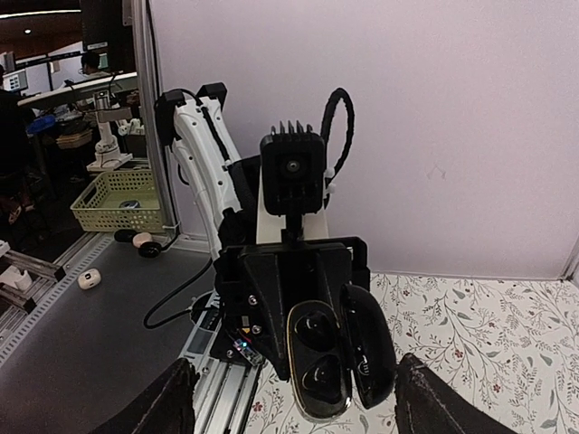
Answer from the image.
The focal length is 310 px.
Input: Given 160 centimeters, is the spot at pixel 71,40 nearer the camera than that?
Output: No.
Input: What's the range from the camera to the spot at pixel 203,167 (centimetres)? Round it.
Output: ~37 centimeters.
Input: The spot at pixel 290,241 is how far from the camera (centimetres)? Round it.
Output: ~21 centimeters.
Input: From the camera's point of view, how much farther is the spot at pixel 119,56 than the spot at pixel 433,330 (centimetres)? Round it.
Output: ~13 centimeters.
